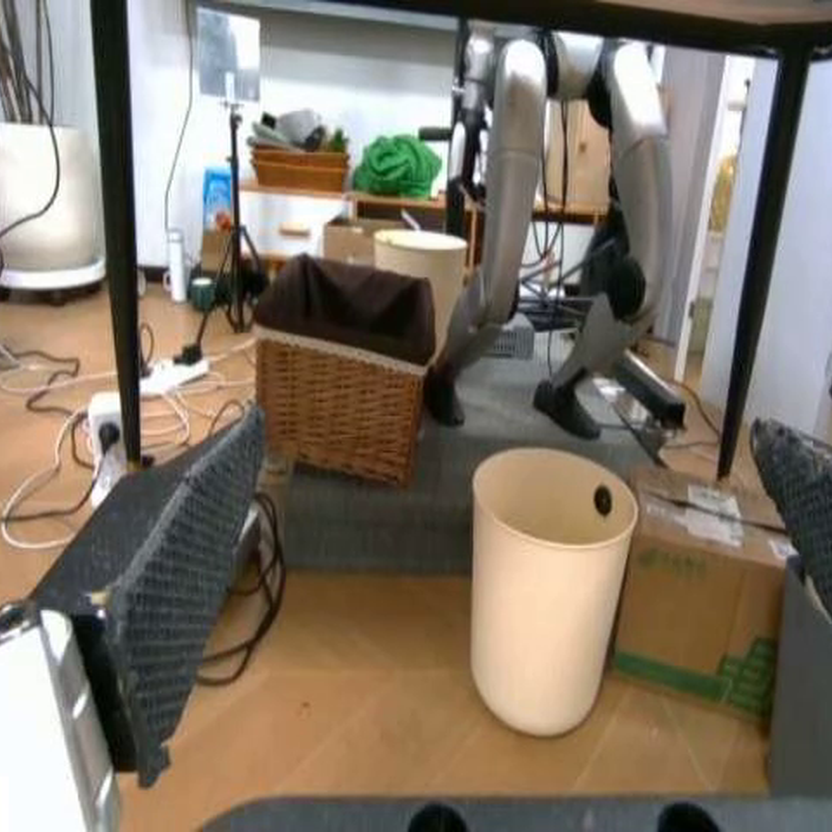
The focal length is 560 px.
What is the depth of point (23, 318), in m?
2.026
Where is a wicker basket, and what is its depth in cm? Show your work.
Pixel: (342, 406)
Opposite edges: (257, 389), (416, 426)
Size in pixels = sqrt((416 - 257)^2 + (426 - 389)^2) = 163 px
True size ≈ 28.7 cm
Depth = focal length * true size / size in pixels = 560 * 28.7 / 163 = 98.6 cm
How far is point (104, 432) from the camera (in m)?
1.104
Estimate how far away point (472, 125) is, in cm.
115.6
